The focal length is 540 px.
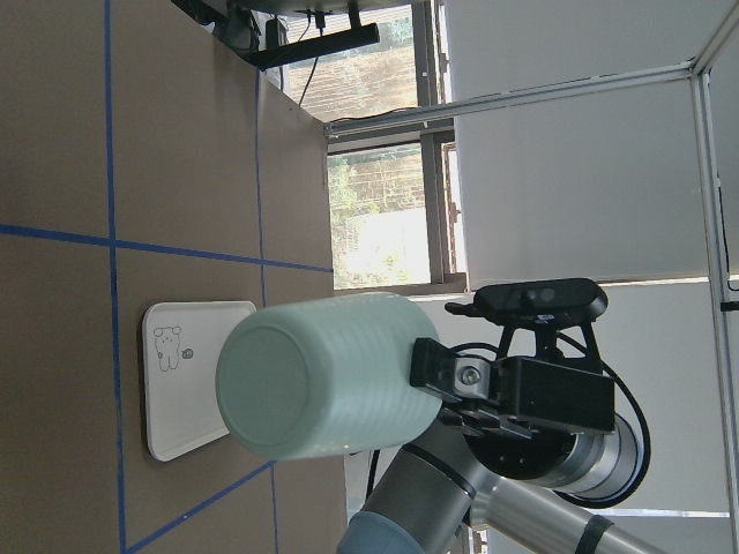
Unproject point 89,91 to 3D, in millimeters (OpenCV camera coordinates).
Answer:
(-355, -238, 677)

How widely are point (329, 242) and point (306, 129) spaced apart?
298mm

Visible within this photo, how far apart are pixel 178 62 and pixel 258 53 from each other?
15.26 inches

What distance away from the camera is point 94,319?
2.170ft

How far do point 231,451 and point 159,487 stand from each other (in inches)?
7.26

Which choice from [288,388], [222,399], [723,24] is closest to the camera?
[288,388]

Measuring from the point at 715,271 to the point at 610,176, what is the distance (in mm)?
1294

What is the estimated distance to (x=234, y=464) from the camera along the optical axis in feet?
3.08

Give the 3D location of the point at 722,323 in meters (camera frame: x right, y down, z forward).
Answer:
(0.771, 0.097, 1.168)

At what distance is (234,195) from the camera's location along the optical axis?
998 millimetres

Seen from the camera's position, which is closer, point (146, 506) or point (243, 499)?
point (146, 506)

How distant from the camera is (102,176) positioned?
68.9 centimetres

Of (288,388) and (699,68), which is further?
(699,68)

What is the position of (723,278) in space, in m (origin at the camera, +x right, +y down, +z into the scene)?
(0.775, -0.001, 1.169)

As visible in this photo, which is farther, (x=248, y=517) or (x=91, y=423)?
(x=248, y=517)

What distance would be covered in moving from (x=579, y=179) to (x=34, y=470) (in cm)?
233.6

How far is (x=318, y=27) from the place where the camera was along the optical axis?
3.931ft

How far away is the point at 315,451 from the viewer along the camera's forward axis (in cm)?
27.4

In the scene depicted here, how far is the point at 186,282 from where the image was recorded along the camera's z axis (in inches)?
33.12

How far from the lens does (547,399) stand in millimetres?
280

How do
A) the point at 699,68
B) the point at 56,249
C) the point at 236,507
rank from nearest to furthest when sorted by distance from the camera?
the point at 56,249 < the point at 236,507 < the point at 699,68

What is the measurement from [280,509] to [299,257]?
0.54 meters

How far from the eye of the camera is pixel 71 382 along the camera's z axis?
0.62 m
